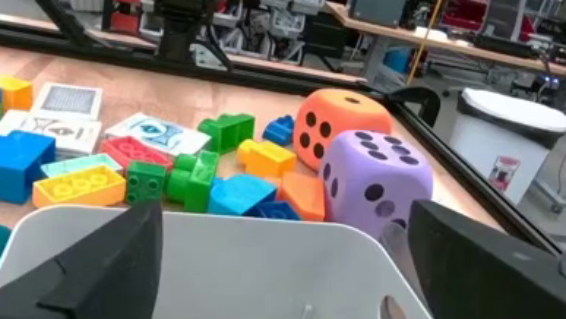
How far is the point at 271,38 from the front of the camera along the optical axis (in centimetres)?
236.9

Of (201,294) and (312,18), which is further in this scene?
(312,18)

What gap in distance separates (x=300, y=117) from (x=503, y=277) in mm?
466

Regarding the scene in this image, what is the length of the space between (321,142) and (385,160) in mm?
121

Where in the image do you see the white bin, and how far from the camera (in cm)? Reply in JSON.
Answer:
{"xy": [211, 297], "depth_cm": 28.2}

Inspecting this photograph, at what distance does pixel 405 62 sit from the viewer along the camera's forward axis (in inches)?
171.75

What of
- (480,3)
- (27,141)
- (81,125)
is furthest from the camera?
(480,3)

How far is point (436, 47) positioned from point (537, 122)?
56.1 centimetres

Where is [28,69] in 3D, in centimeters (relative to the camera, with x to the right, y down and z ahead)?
(-34.0, -12.0, 59.8)

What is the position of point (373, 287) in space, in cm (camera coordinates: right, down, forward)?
(5.0, 7.1, 27.2)

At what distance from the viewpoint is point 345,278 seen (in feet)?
0.947

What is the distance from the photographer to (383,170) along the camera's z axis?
39.1 centimetres

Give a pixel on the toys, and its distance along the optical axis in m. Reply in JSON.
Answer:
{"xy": [139, 171], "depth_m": 0.373}

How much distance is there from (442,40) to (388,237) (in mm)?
2140

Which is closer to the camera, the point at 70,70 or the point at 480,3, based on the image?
the point at 70,70

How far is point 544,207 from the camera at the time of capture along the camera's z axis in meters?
2.765

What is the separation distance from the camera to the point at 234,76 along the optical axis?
2.405ft

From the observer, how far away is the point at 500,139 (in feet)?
6.925

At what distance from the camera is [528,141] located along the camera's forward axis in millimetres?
2121
